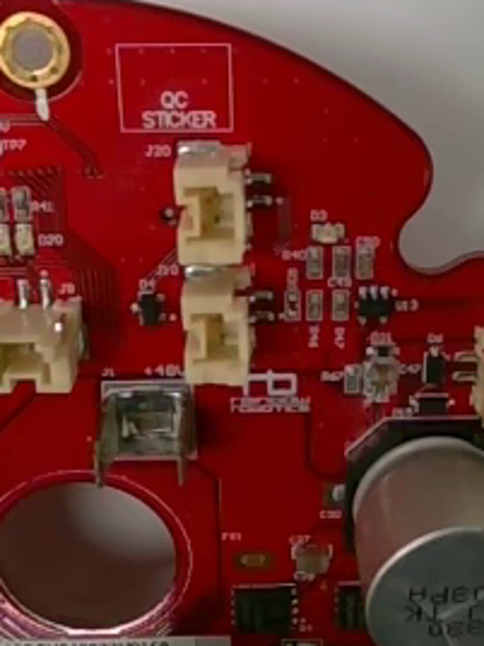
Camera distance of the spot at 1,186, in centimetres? Estimated at 8.8 centimetres.
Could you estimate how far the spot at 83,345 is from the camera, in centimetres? I'd say 9.3 centimetres.
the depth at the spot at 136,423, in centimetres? I'd say 9.7 centimetres.
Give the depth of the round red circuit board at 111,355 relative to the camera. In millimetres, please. 95 millimetres.
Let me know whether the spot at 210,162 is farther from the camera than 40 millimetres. Yes.
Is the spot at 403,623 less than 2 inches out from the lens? No.
